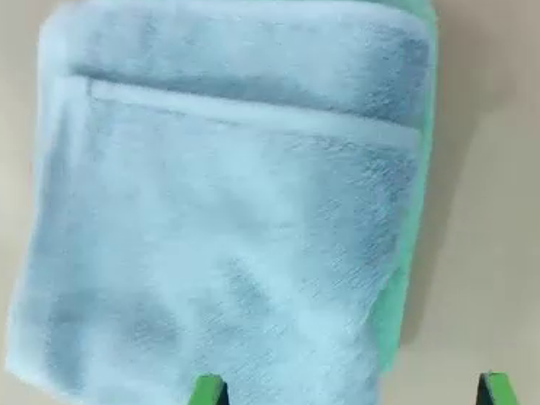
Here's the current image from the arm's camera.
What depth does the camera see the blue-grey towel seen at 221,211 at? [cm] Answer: 21.2 cm
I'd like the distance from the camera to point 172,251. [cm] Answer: 22.3 cm
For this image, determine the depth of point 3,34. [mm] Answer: 269 mm
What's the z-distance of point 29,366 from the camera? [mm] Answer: 232 mm
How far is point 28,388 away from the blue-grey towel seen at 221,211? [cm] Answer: 28.1 cm
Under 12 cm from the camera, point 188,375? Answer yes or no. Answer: No
